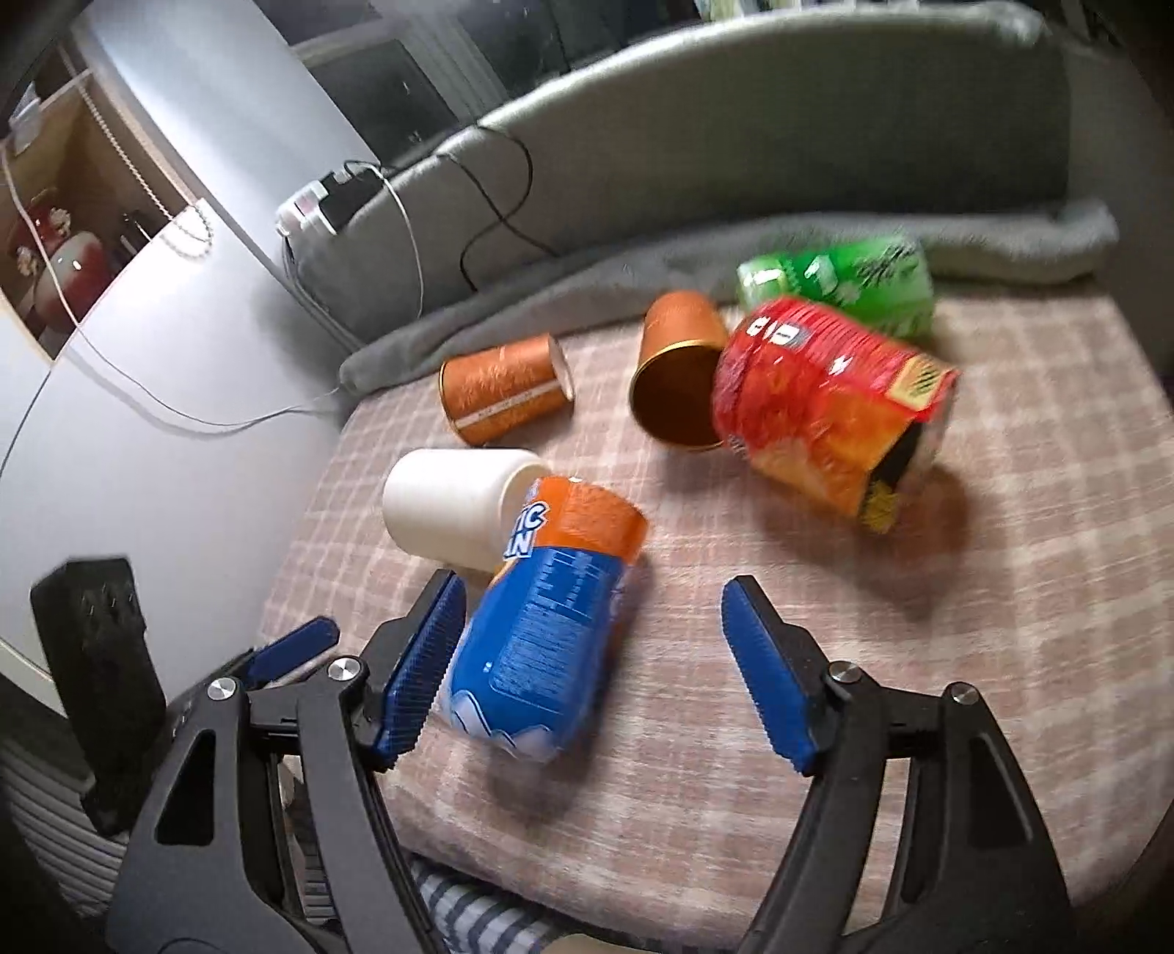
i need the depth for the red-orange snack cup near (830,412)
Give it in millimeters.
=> The depth is 148 mm.
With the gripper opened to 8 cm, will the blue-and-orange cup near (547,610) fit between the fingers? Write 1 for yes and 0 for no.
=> 1
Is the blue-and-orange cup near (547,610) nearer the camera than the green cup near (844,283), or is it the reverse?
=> It's the blue-and-orange cup.
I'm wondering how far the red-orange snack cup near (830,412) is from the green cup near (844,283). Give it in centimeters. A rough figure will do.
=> approx 11 cm
